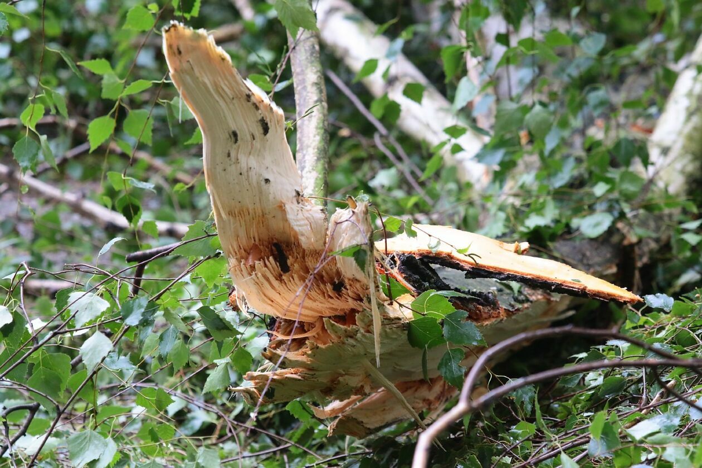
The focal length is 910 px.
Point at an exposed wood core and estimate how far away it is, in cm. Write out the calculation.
Position in the image: (335, 283)
Opposite edges: (164, 51), (469, 363)
Size in pixels = √((469 − 164)² + (363 − 51)²) = 436 px
Actual size ≈ 46.2 cm
Depth = focal length × actual size ÷ size in pixels = 910 × 46.2 ÷ 436 = 96.4 cm
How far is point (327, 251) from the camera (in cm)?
93.5
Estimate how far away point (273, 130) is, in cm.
93.2
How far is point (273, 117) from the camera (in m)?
0.927
